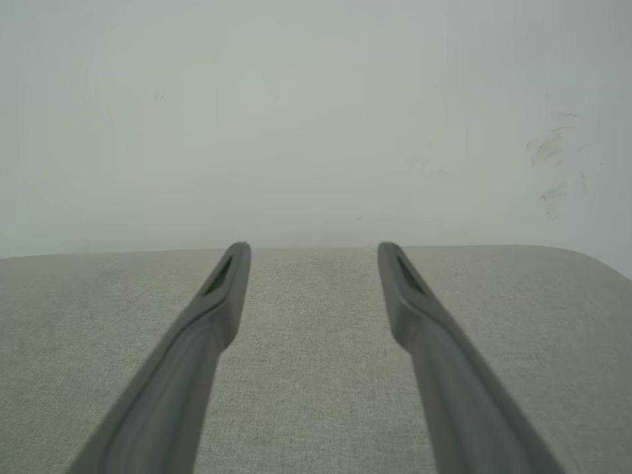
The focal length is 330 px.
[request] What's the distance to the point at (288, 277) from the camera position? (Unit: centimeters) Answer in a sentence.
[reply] The estimated depth of the point at (288, 277) from the camera is 41.1 centimeters.
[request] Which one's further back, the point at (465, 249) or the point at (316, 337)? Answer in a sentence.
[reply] From the camera's viewpoint, the farther of the point at (465, 249) and the point at (316, 337) is the point at (465, 249).
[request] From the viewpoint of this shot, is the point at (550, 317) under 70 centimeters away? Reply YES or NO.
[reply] YES.
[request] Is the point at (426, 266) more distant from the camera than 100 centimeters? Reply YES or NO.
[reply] NO.
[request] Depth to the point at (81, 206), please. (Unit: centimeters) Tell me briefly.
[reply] The camera depth at the point at (81, 206) is 74.3 centimeters.
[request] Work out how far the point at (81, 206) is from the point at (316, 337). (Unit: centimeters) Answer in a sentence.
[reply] The distance from the point at (81, 206) to the point at (316, 337) is 73.2 centimeters.
